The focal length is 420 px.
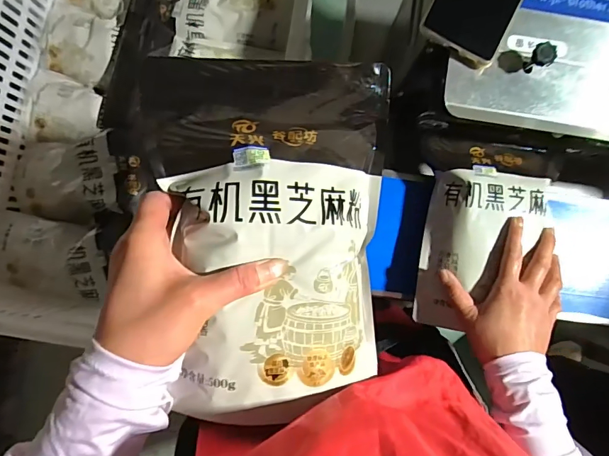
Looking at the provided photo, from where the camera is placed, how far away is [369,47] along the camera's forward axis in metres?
0.63

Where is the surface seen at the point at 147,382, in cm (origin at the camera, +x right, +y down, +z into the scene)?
(-8.8, 8.7, 24.7)

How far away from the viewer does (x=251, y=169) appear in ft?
0.91

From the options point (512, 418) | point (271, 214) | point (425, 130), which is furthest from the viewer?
point (425, 130)

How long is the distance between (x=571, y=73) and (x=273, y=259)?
1.136 ft

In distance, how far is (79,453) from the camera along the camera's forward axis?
24.6cm

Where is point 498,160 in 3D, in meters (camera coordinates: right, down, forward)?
(0.217, -0.076, 0.452)

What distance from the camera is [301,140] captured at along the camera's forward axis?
0.970 ft

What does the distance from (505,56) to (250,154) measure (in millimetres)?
274

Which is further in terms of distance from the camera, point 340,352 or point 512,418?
point 512,418

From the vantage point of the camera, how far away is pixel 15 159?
2.269 feet

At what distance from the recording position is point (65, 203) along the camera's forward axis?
65.3 centimetres

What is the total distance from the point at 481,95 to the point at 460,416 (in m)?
0.28

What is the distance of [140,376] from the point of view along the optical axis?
0.24 m

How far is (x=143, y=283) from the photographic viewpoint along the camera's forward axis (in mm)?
248

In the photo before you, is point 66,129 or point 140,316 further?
point 66,129

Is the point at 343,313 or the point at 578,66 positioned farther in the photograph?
the point at 578,66

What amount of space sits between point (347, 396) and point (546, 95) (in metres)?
0.33

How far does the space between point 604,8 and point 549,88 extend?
0.10 metres

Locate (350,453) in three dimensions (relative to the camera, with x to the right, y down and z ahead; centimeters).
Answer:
(2.4, 11.6, 21.4)

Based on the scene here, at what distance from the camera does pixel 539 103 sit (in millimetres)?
384

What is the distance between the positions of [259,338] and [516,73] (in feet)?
1.11

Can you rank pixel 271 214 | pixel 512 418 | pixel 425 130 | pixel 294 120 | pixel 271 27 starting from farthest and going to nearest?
1. pixel 271 27
2. pixel 425 130
3. pixel 512 418
4. pixel 294 120
5. pixel 271 214
